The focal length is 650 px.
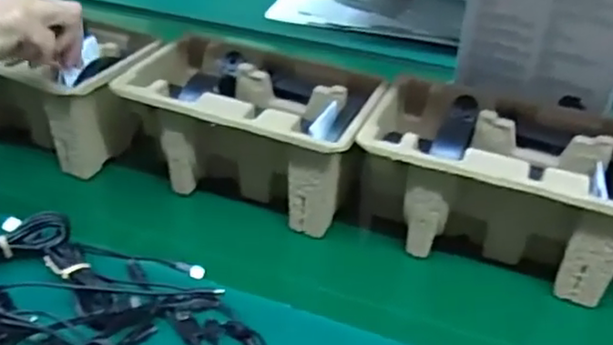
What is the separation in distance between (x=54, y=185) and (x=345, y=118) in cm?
33.7

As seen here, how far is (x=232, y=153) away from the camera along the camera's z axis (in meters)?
0.597

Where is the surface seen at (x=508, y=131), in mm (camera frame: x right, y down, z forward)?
(176, -36, 577)

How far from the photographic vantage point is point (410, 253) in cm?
57.7

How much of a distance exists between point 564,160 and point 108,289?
394mm

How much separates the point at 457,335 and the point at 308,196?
0.169 m

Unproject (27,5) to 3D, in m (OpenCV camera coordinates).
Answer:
(-0.226, -0.135, 0.519)

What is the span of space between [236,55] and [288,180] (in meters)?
0.162

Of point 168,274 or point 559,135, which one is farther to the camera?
point 559,135

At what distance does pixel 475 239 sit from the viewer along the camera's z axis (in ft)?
1.932

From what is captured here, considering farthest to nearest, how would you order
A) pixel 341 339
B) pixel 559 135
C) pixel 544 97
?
pixel 544 97 → pixel 559 135 → pixel 341 339

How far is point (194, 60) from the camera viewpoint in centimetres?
68.6

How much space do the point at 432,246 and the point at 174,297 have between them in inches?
9.11

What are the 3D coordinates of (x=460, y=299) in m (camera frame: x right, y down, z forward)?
(0.130, 0.108, 0.553)

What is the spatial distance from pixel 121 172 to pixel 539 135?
0.407m

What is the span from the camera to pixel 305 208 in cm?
57.4

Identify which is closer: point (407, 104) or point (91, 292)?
point (91, 292)

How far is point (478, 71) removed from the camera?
671 mm

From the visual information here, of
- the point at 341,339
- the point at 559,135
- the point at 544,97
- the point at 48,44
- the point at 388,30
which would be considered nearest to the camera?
the point at 341,339

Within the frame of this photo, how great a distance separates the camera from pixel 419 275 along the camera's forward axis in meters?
0.570

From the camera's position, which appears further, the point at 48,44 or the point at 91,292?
the point at 48,44

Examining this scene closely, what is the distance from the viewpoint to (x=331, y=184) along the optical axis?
557 millimetres

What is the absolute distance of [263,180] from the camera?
604 mm
